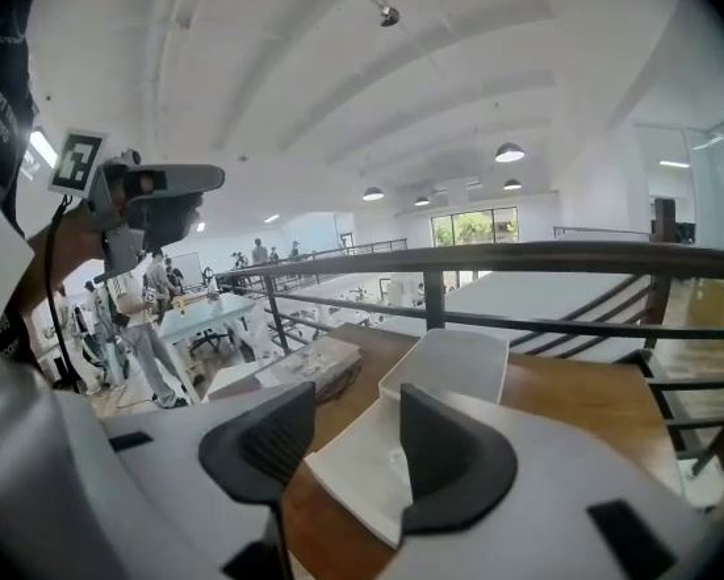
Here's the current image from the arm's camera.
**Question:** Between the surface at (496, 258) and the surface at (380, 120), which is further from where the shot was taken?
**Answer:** surface at (380, 120)

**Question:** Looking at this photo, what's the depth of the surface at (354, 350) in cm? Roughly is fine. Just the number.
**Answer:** 59

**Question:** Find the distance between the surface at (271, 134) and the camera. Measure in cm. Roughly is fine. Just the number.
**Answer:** 335

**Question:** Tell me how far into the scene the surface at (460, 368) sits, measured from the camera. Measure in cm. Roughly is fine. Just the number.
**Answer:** 36

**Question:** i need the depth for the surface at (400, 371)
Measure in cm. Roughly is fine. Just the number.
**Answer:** 38

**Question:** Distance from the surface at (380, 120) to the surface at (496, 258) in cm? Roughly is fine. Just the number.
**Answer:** 472

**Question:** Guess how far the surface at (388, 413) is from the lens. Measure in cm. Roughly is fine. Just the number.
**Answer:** 32

